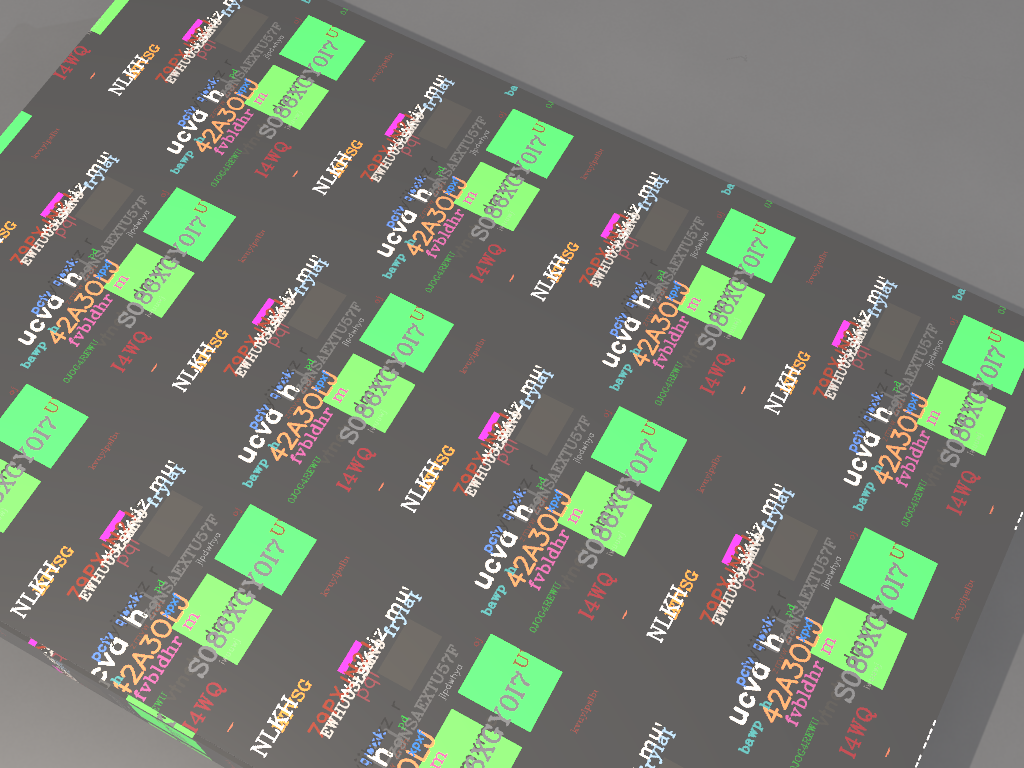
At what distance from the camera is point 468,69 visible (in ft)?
1.173

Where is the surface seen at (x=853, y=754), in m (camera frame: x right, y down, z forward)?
(0.067, 0.073, 0.288)

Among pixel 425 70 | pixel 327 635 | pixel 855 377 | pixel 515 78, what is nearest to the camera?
pixel 327 635

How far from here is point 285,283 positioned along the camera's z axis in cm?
33.1

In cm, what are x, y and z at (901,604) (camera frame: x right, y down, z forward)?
(8.0, 4.6, 30.1)

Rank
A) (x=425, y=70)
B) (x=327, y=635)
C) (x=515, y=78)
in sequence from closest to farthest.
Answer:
(x=327, y=635), (x=425, y=70), (x=515, y=78)

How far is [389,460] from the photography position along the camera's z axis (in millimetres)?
313

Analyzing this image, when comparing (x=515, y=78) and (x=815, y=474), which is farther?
(x=515, y=78)

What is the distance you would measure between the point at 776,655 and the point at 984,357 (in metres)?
0.085

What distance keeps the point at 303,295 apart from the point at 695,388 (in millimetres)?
91

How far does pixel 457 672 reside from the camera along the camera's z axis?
0.294 meters

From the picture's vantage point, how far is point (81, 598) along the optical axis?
299 millimetres

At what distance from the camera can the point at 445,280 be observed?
1.090 ft

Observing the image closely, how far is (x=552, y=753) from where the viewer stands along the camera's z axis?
28.7cm

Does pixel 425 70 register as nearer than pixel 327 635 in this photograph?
No

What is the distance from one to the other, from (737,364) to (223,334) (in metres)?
0.115

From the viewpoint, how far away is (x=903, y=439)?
0.317m

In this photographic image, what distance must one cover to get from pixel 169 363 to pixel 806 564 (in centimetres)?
14.5

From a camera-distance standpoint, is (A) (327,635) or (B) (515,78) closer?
(A) (327,635)

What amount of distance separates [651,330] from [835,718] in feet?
0.305

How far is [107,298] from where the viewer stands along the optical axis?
1.080 ft

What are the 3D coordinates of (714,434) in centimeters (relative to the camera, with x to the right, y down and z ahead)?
(4.4, 1.1, 31.7)

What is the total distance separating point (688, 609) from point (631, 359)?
0.191 ft
